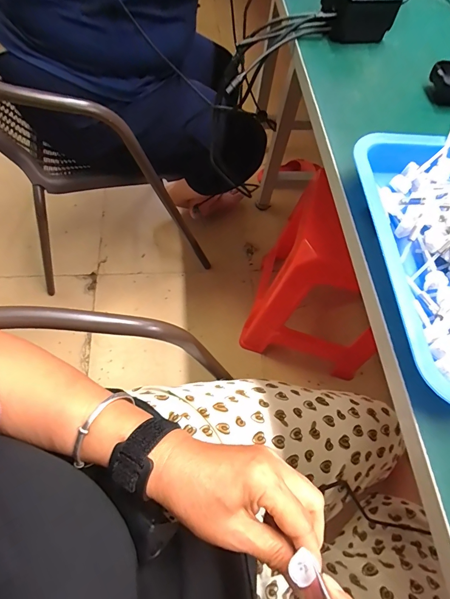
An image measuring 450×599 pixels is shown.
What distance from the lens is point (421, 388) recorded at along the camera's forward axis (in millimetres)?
253

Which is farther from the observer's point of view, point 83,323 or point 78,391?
point 83,323

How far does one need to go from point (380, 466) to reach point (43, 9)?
871 millimetres

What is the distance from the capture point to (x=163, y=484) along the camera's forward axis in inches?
9.31

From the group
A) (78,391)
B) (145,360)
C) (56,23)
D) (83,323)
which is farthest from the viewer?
(145,360)

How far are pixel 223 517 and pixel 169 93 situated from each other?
2.417 ft

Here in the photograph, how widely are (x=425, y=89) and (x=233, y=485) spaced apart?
0.507 metres

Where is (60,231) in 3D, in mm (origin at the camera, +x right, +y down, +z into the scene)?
(-565, -233, 1164)

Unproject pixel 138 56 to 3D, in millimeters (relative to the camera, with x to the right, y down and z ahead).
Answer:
(-153, -430, 601)

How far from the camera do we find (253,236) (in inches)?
48.41

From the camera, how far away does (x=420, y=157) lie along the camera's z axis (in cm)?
33.7

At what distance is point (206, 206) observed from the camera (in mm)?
1203

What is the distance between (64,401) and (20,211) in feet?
4.157

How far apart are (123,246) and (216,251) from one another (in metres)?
0.334

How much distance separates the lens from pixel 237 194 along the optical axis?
124.3cm

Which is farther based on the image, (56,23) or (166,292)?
(166,292)

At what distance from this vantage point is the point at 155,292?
111.0cm

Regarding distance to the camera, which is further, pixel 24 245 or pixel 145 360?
pixel 24 245

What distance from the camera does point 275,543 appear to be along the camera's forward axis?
0.746 feet

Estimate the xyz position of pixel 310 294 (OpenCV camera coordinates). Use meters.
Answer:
(0.286, -0.016, 1.116)

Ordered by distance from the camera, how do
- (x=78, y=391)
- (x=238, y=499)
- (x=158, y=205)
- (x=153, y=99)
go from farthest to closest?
(x=158, y=205) > (x=153, y=99) > (x=78, y=391) > (x=238, y=499)

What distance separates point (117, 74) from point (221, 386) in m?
0.581

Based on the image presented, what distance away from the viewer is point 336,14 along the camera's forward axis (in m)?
0.435
